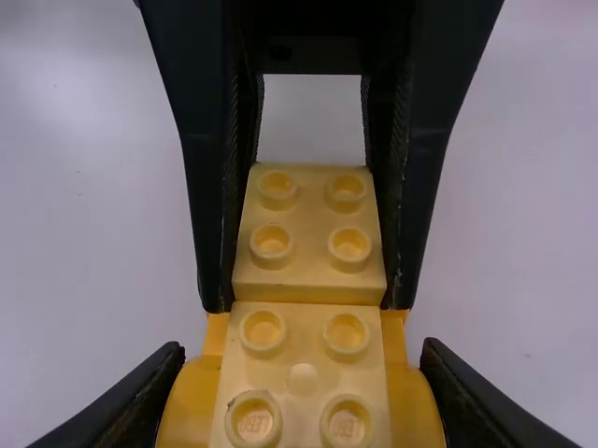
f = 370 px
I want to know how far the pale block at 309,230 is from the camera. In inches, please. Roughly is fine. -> 3 inches.
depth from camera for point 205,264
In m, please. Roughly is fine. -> 0.07 meters.
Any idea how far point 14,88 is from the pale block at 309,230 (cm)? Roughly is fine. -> 21 centimeters.
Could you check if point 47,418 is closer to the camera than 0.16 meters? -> Yes.
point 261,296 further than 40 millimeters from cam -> Yes.
